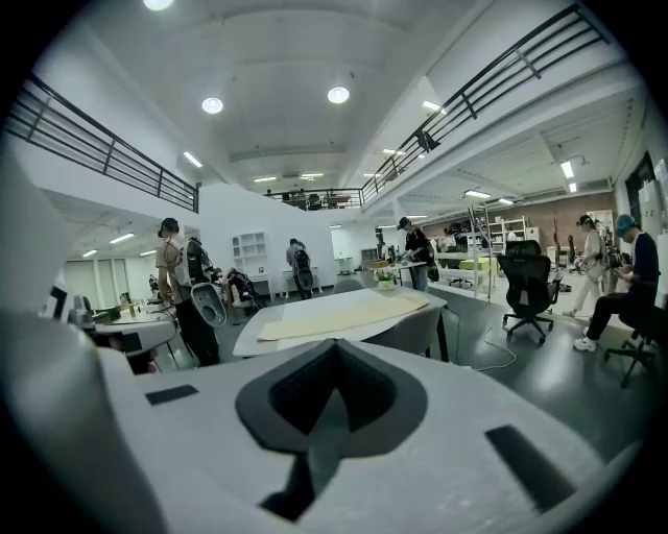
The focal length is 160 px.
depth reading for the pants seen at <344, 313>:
3 feet.
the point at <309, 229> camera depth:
15 feet.
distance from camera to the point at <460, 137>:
6 feet.
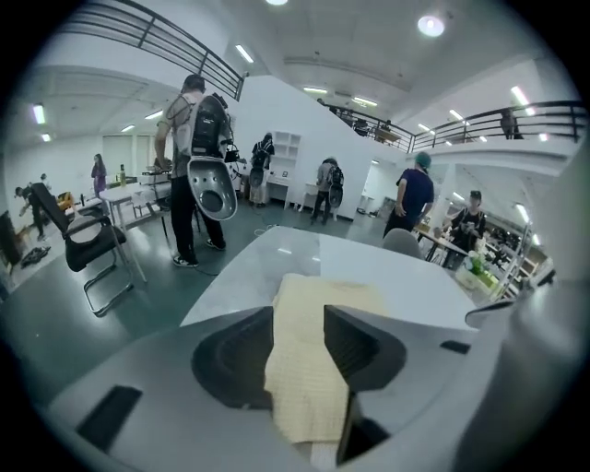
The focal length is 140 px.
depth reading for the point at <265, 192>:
11 feet.
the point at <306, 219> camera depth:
10 feet.
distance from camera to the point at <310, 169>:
11 feet.
